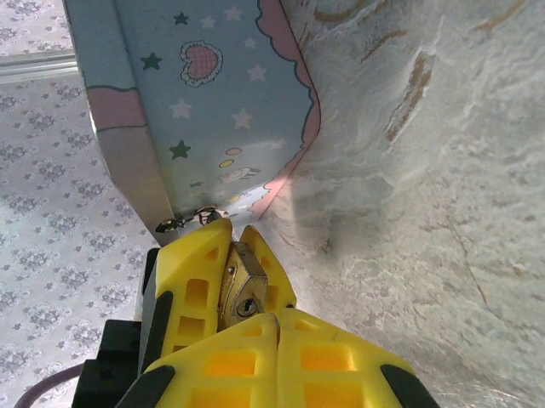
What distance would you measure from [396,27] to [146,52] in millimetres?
69

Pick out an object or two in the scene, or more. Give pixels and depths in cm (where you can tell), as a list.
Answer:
- tabletop (409, 170): 8.4 cm
- pastel tin (213, 102)
- padlock (241, 289): 11.3 cm

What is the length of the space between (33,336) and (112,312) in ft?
0.461

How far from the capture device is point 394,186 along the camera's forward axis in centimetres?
9.1

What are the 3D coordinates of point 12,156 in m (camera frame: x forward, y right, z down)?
(0.670, -0.533, -0.095)

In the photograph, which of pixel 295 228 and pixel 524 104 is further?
pixel 295 228

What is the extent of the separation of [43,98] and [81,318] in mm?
470

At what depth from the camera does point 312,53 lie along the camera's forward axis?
0.374 feet

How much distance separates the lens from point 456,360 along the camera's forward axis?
8.5 centimetres

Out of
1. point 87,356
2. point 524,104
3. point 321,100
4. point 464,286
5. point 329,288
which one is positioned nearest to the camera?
point 524,104

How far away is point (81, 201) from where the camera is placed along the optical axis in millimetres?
680

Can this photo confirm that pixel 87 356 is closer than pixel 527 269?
No

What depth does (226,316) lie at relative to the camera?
116 mm

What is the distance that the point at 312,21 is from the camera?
4.28 inches

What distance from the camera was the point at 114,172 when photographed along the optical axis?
0.099m

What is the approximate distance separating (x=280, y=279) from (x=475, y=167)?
0.265ft

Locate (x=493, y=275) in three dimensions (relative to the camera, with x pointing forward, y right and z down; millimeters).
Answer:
(68, 45, 15)

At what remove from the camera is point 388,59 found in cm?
8.0
